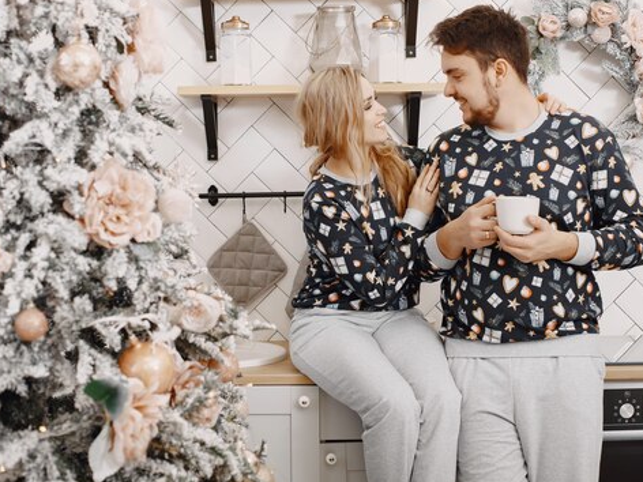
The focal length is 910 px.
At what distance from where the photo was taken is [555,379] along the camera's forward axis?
2056mm

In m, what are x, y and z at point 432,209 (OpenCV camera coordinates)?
(0.27, -0.08, 2.25)

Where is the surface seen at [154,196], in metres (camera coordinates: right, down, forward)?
(-0.27, -0.07, 1.49)

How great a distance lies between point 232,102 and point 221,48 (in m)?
0.19

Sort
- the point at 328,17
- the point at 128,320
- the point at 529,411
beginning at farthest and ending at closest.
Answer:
1. the point at 328,17
2. the point at 529,411
3. the point at 128,320

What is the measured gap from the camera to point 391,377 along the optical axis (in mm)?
2102

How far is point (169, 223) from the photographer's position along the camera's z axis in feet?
5.10

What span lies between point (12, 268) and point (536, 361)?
1194 millimetres

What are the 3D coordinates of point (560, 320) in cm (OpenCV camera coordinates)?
(55, 18, 207)

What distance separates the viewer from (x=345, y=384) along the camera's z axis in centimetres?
213

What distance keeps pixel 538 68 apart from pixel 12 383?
1762mm

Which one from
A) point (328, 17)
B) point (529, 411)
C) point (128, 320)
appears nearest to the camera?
point (128, 320)

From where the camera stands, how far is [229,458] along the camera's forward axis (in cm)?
152

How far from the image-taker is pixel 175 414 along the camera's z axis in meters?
1.47

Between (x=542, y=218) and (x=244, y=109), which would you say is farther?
(x=244, y=109)

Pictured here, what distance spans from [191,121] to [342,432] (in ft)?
3.40

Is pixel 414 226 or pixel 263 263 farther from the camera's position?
pixel 263 263

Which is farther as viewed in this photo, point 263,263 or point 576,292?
point 263,263

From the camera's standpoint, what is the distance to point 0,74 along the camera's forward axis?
4.61ft

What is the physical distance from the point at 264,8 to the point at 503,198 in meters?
1.12

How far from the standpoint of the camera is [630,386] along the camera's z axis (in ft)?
7.46

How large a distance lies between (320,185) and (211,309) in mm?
728

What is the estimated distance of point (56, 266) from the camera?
1426 millimetres
